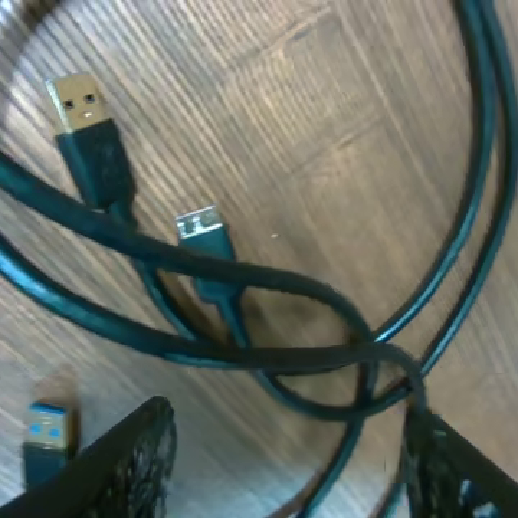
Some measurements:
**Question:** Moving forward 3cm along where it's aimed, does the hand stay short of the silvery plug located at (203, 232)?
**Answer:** Yes

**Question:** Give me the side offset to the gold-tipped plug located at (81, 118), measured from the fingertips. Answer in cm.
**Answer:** 5.5cm left

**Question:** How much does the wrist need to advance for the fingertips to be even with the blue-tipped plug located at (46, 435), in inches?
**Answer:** 1.3in

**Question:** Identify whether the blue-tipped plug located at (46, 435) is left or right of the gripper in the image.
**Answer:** Left

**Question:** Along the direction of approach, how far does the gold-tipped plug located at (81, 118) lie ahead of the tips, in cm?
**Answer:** 5.4cm

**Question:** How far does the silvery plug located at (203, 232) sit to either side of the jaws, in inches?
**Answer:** 1.0in left

